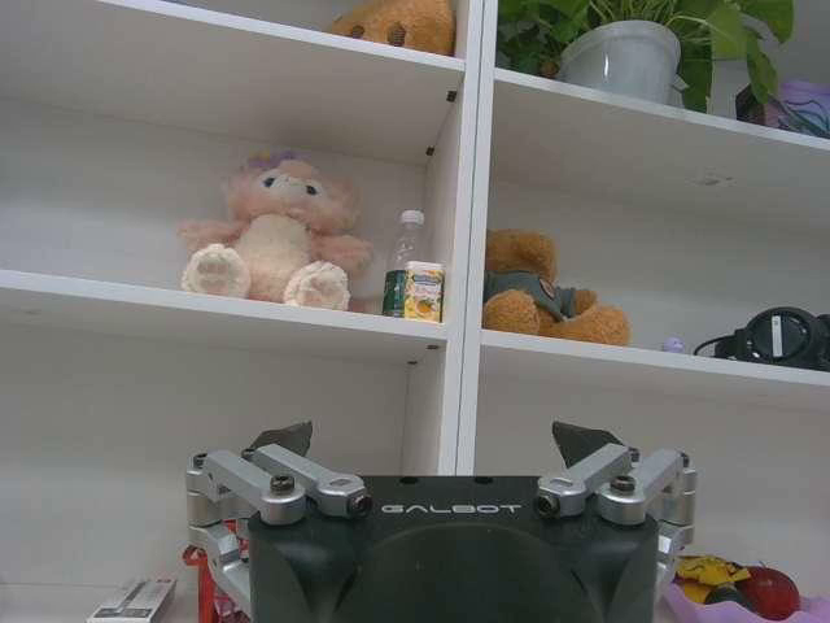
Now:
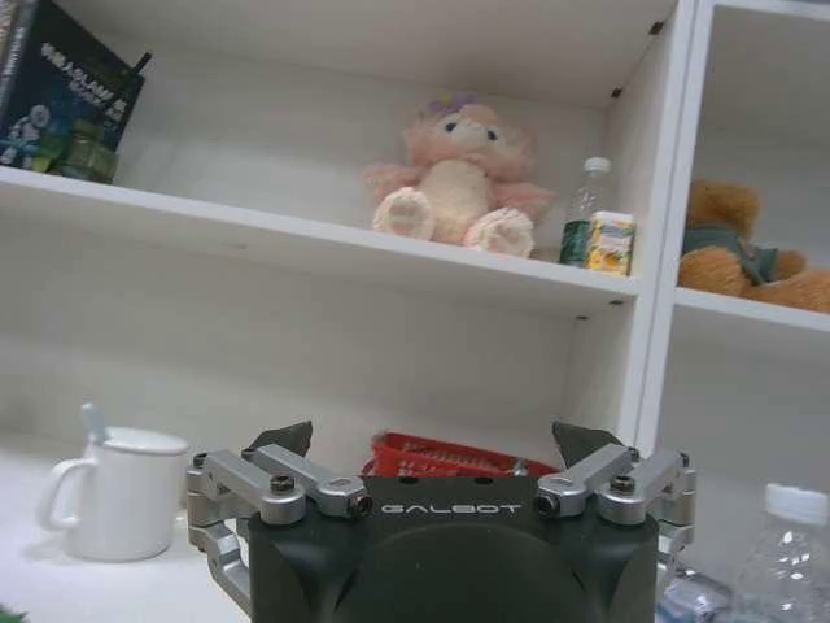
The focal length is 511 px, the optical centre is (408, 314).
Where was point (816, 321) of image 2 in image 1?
[599, 351]
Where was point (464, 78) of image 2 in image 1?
[286, 134]
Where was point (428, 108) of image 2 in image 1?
[248, 163]
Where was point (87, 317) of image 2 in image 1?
out of view
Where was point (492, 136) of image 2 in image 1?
[311, 191]
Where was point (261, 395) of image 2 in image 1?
[69, 479]
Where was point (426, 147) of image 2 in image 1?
[244, 202]
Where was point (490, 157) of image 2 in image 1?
[310, 211]
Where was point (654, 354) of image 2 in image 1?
[467, 395]
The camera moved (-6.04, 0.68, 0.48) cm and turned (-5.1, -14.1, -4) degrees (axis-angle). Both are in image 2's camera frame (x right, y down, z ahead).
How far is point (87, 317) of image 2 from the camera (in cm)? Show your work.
Match in image 1: out of view, so can't triangulate
Estimated depth ≈ 80.3 cm
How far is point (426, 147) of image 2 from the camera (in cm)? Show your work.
Match in image 1: (244, 202)
Lens distortion: small
With the camera's turn undone = (244, 202) rotated by (5.1, 14.1, 4) degrees = (382, 153)
Shift in x = 382 - 426 = -44 px
Pixels from centre = 382 - 408 = -26 px
Depth = (focal length × move right - pixels from centre × move ahead) / shift = (511 × (-6.04) - (-26) × 0.48) / (-44) = (-3086.44 - (-12.48)) / (-44) = -3073.96 / (-44) = 69.9 cm
